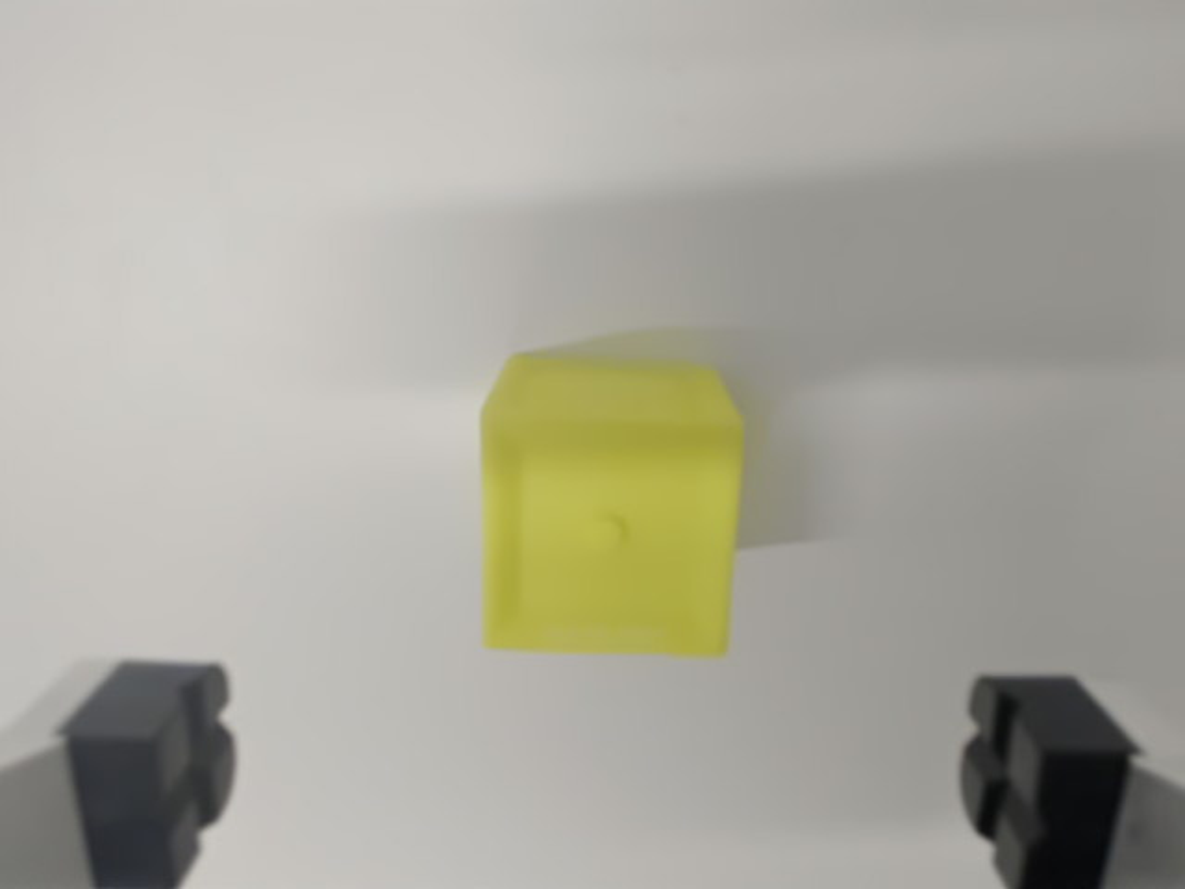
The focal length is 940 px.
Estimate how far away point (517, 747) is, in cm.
27.4
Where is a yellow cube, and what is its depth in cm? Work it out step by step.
Location: (611, 458)
Edge pixels: (485, 501), (737, 512)
Size in the image = √((737 − 485)² + (512 − 501)²) = 252 px
Actual size ≈ 5.2 cm
Distance from the camera = focal length × actual size / size in the image = 940 × 5.2 / 252 = 19.4 cm
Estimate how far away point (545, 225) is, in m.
0.230
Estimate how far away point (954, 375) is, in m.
0.240
